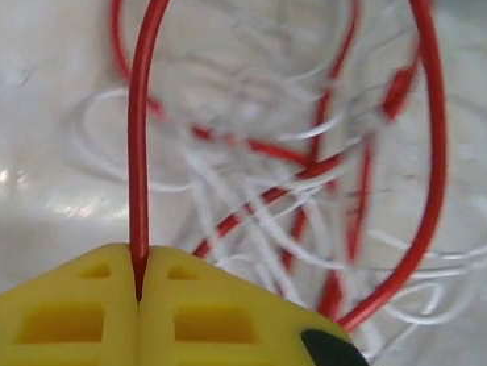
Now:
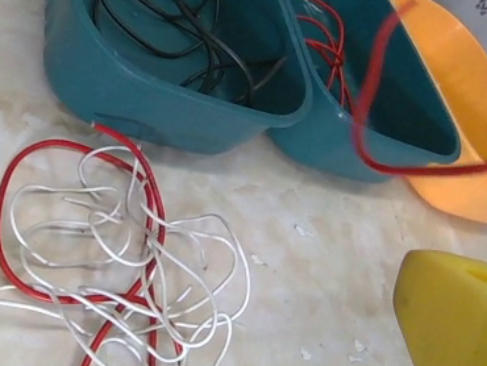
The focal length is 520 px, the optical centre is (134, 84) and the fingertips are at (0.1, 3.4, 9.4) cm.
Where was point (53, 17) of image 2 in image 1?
out of view
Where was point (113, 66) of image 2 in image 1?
out of view
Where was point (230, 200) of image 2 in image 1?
[458, 58]
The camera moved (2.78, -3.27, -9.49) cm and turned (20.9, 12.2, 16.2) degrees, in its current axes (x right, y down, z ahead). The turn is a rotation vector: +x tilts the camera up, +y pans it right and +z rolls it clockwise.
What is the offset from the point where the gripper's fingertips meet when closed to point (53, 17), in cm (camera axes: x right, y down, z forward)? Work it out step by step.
Same point in image 1: out of view, so can't triangulate
Depth ≈ 28.7 cm
Right of the camera = (x − centre x) × depth / focal length = (53 − 134) × 28.7 / 520 = -4.5 cm
Down from the camera = (y − centre y) × depth / focal length = (17 − 84) × 28.7 / 520 = -3.7 cm
Offset = (right, down, depth) − fingertips = (-4.5, -3.7, 28.7) − (0.1, 3.4, 9.4) = (-4.6, -7.1, 19.3) cm
If I closed now, would that point be between the fingertips? no
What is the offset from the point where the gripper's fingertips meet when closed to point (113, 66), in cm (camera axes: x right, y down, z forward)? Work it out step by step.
Same point in image 1: out of view, so can't triangulate
Depth ≈ 24.1 cm
Right of the camera = (x − centre x) × depth / focal length = (113 − 134) × 24.1 / 520 = -1.0 cm
Down from the camera = (y − centre y) × depth / focal length = (66 − 84) × 24.1 / 520 = -0.8 cm
Offset = (right, down, depth) − fingertips = (-1.0, -0.8, 24.1) − (0.1, 3.4, 9.4) = (-1.1, -4.2, 14.7) cm
If I closed now, would that point be between the fingertips? no
